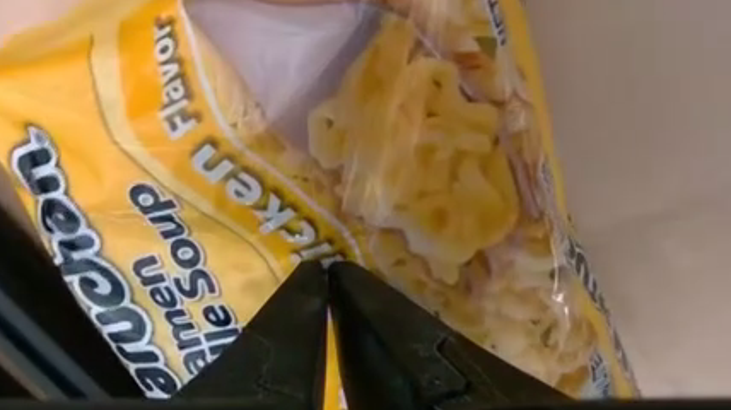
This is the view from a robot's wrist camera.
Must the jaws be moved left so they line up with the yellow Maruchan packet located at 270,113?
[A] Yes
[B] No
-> A
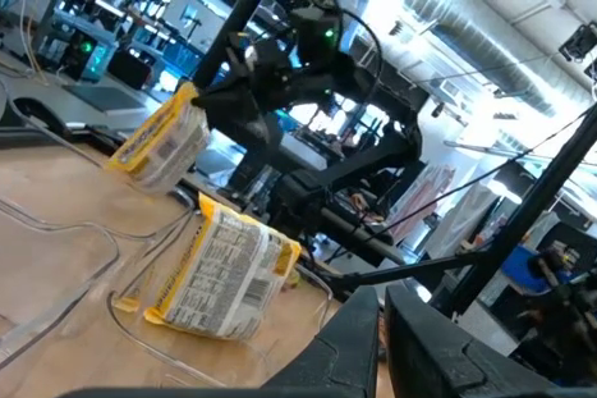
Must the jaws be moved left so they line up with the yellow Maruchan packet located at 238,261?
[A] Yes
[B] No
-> A
